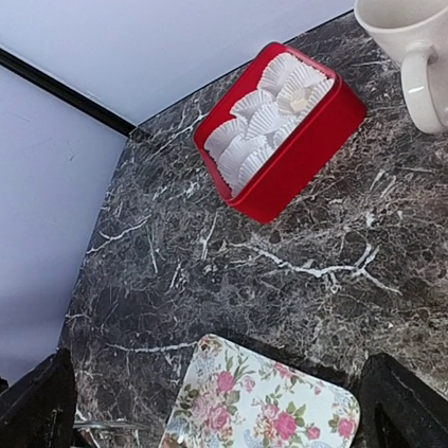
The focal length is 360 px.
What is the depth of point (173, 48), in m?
0.683
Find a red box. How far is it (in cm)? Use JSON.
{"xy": [338, 114], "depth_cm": 34.9}
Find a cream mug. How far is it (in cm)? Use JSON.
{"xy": [420, 7], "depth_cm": 23.3}
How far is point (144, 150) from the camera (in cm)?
81.4
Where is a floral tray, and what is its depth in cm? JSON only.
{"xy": [239, 399], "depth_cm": 32.3}
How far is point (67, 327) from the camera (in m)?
0.747
